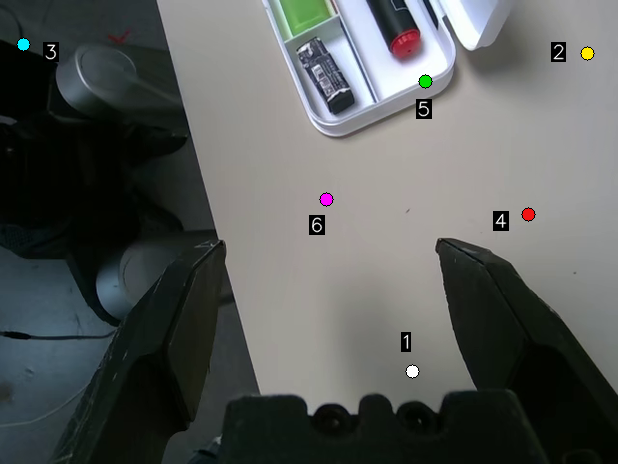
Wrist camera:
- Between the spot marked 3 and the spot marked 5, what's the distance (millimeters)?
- 1544 mm.
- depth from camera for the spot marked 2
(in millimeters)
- 192 mm.
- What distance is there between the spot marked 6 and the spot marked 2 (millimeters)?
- 153 mm.
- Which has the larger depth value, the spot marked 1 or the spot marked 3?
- The spot marked 3.
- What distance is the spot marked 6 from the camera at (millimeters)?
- 217 mm.
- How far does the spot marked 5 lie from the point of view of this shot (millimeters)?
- 198 mm.
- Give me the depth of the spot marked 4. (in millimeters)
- 189 mm.
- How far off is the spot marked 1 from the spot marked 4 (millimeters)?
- 98 mm.
